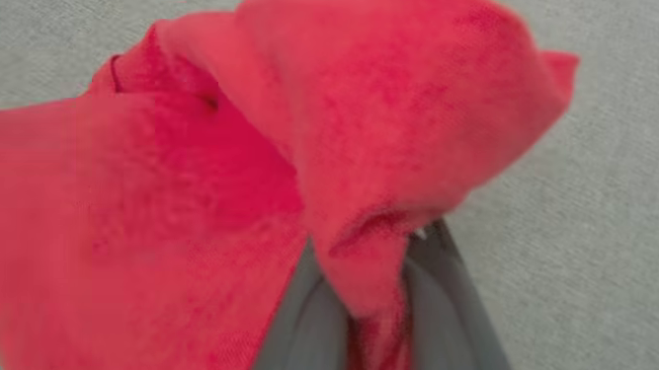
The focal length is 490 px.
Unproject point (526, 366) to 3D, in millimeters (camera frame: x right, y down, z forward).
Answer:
(84, 77, 204)

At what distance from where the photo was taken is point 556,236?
0.224m

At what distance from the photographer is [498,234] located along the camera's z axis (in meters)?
0.223

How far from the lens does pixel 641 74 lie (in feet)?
0.880

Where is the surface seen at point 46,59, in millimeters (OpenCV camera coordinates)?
(-141, -63, 245)

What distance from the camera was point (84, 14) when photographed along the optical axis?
0.257 m

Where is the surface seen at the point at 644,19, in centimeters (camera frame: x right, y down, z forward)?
(20.9, -11.0, 29.3)

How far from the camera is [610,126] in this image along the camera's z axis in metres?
0.250

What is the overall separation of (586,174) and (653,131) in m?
0.056

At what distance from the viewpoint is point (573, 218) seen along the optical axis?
228 millimetres

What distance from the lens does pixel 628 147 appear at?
0.246 metres

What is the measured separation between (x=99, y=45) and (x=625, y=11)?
0.320 metres

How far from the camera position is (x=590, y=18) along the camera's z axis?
0.935ft

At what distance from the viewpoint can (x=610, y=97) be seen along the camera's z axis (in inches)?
10.17
